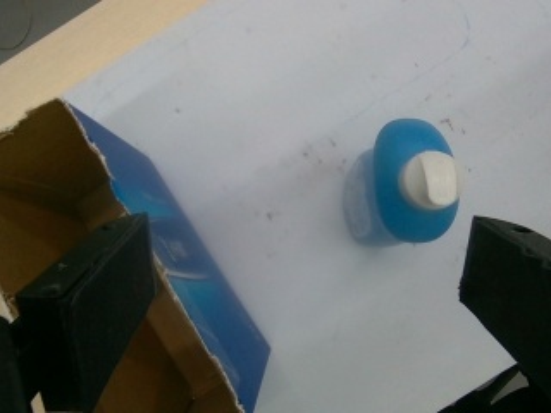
- viewer distance to the spot at pixel (312, 150): 15.9 inches
- camera-to-spot at pixel (7, 76) distance: 17.5 inches
- the spot at pixel (309, 97) distance to camera: 16.1 inches
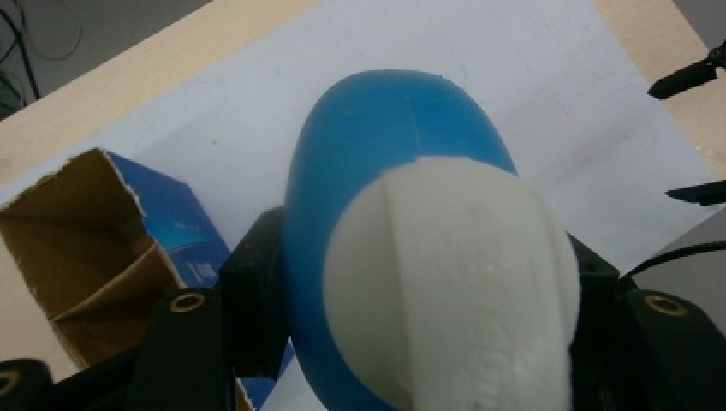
- viewer distance to the spot at pixel (208, 303): 2.7 inches
- camera-to-spot at pixel (677, 112) distance: 18.9 inches
- the spot at pixel (572, 134) distance to camera: 18.7 inches
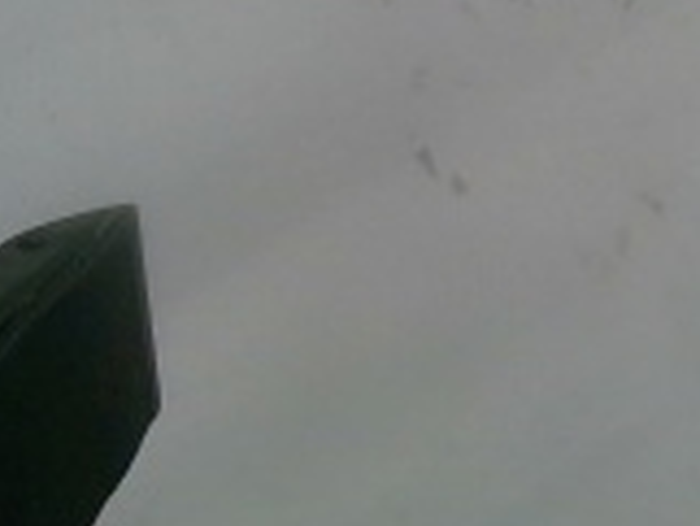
- viewer distance to the spot at pixel (606, 10): 9.2 inches
- camera-to-spot at pixel (32, 154) distance: 9.1 inches
- the spot at pixel (545, 32) distance to camera: 9.2 inches
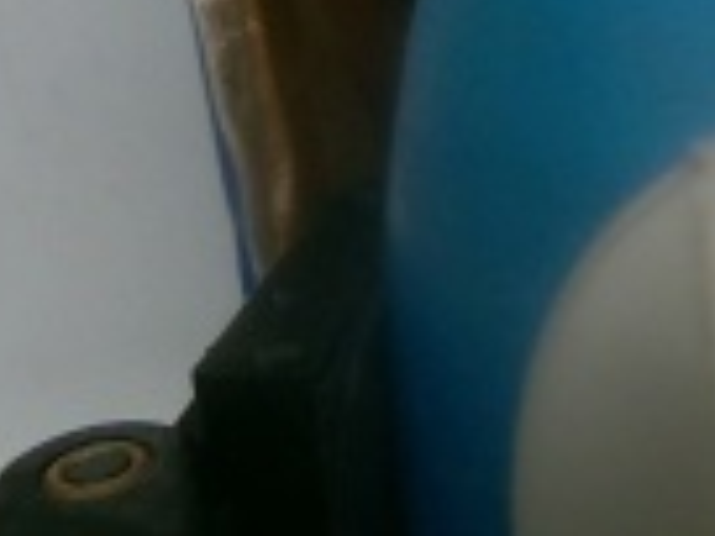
- viewer distance to the spot at pixel (496, 265): 2.9 inches
- camera-to-spot at pixel (223, 459) distance: 3.1 inches
- the spot at pixel (55, 128) distance to camera: 11.9 inches
